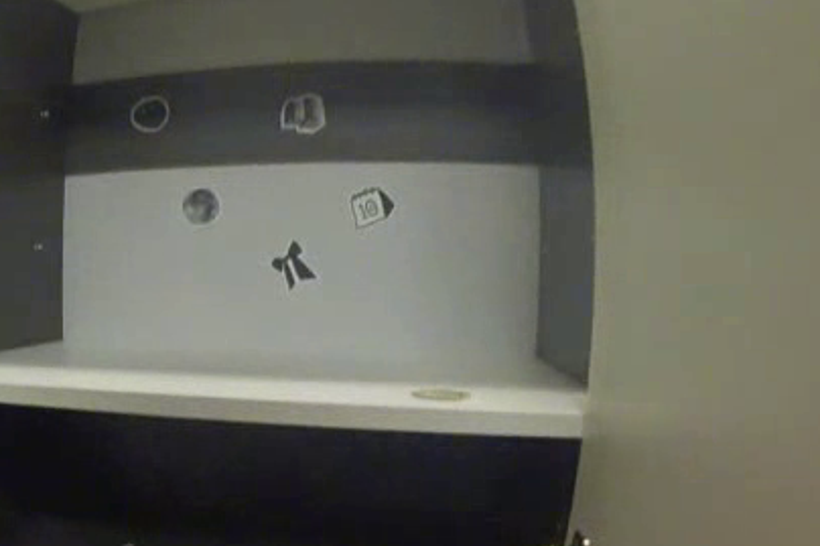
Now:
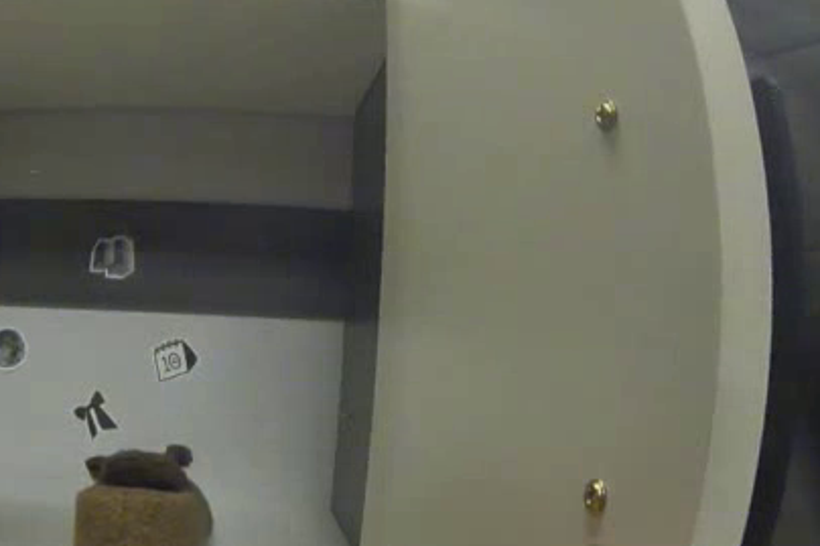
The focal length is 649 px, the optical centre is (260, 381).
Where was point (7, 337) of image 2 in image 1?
[200, 196]
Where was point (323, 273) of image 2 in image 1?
[515, 118]
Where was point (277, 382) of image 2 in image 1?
[475, 226]
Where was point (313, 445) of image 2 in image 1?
[515, 292]
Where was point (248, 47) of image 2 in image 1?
out of view
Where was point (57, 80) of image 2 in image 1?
out of view
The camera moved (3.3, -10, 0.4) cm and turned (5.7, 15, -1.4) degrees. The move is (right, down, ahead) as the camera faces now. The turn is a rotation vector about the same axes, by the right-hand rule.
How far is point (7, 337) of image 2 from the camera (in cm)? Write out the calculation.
In image 1: (200, 196)
Lens distortion: too large to triangulate
Depth by eye ≈ 59.7 cm
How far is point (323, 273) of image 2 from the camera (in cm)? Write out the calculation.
In image 1: (515, 118)
Lens distortion: too large to triangulate
Depth by eye ≈ 60.8 cm
